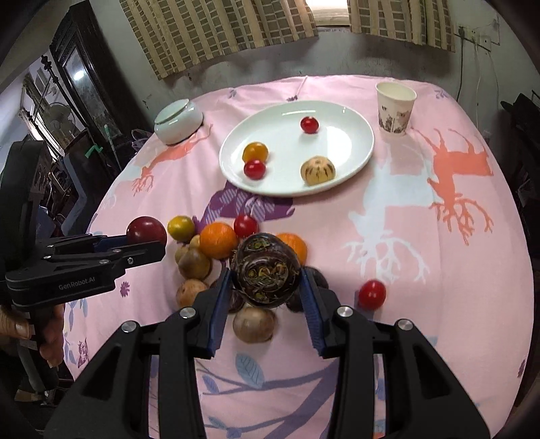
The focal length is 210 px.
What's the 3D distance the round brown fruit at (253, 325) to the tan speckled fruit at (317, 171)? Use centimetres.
18.9cm
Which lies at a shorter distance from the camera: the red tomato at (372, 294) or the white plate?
the red tomato
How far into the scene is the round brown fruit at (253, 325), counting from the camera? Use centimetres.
18.0cm
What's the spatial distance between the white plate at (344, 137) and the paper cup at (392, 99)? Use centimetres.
11.2cm
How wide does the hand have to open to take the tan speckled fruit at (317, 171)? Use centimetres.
4.3cm
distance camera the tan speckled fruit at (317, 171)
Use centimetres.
24.6cm
